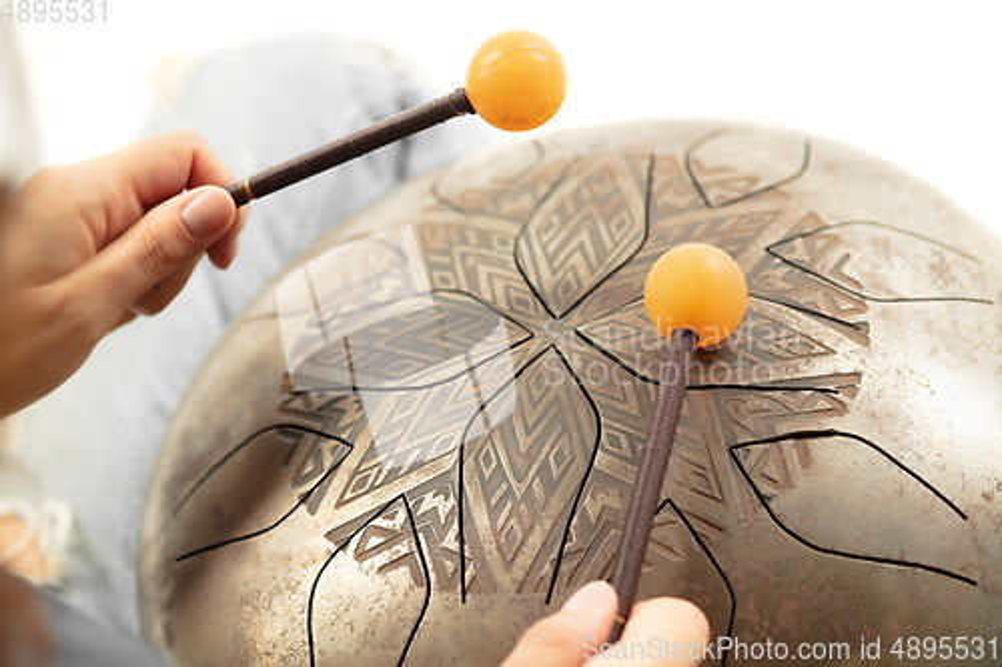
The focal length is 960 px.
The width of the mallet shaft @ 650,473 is 0.8 centimeters.
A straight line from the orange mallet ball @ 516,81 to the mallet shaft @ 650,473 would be 13.9 centimeters long.
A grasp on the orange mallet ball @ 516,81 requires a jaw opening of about 3.4 centimeters.
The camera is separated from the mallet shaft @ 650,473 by 29.4 centimeters.
